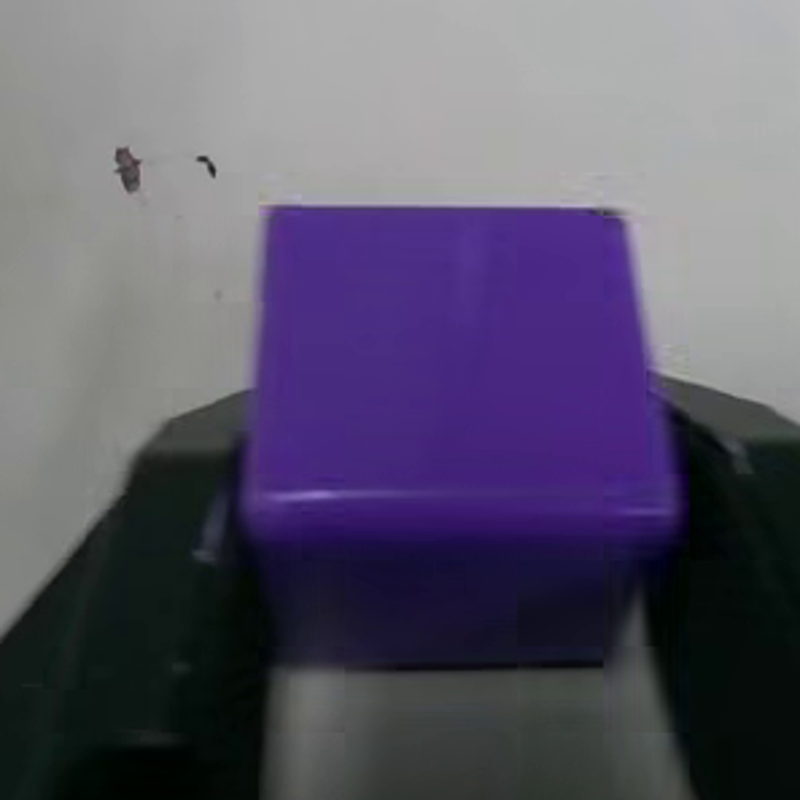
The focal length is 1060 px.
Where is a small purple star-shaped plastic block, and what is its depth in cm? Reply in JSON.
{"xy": [461, 480], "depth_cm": 7.1}
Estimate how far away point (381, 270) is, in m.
0.08
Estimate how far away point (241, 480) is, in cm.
7.5
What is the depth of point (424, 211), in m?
0.08
